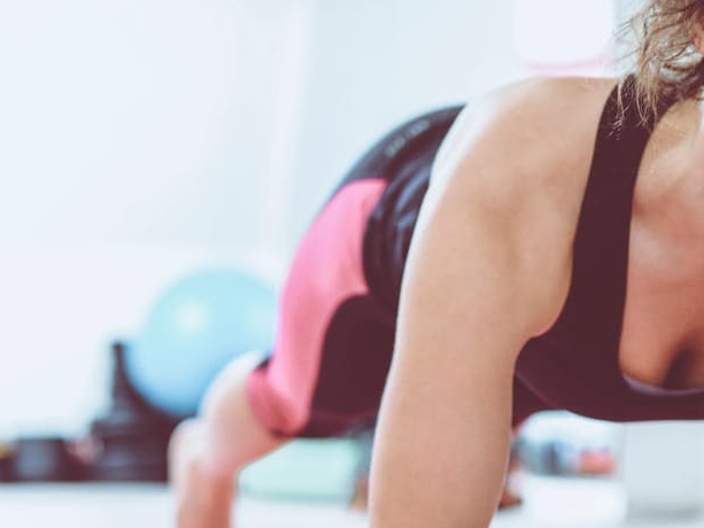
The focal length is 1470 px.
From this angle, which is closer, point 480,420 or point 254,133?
point 480,420

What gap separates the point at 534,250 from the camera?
4.09ft

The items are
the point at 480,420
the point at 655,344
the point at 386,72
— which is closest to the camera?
the point at 480,420

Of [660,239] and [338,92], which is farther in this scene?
[338,92]

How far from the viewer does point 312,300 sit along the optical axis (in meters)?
1.93

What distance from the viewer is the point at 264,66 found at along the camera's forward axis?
23.7ft

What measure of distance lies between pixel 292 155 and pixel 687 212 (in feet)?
19.4

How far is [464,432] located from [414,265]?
162mm

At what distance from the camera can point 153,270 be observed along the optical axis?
727 centimetres

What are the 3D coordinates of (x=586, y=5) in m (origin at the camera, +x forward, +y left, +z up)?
(4.94, -0.79, 0.88)

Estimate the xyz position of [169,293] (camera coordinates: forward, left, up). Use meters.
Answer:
(6.14, 0.73, -0.12)

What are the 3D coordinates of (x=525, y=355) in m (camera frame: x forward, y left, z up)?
(1.42, -0.17, -0.09)

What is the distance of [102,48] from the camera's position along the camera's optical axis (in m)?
6.94

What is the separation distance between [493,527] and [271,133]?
3904 mm

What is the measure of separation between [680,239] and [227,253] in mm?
6148

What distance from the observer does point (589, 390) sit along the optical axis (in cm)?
147

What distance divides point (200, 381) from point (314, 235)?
159 inches

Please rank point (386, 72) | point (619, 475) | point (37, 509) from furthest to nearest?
1. point (386, 72)
2. point (37, 509)
3. point (619, 475)

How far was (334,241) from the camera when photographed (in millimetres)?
1884

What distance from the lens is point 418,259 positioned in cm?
122

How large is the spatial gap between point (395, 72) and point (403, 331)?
18.2ft

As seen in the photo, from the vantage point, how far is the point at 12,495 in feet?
19.3
